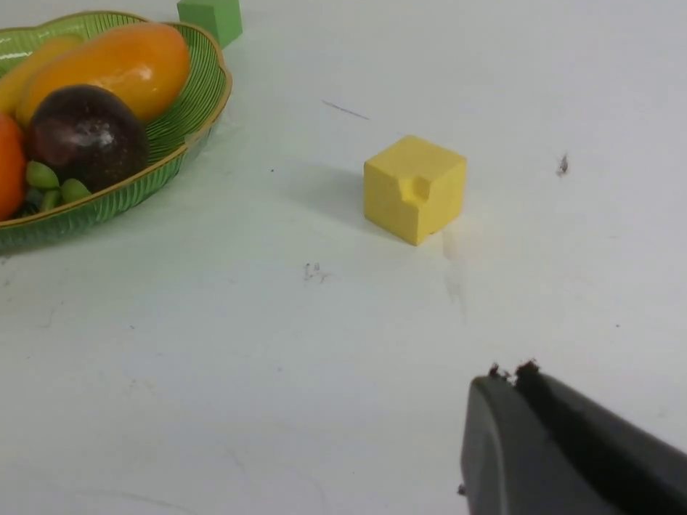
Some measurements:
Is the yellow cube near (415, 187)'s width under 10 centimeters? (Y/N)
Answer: Y
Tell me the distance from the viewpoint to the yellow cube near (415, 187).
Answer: The yellow cube near (415, 187) sits about 30.9 centimeters away.
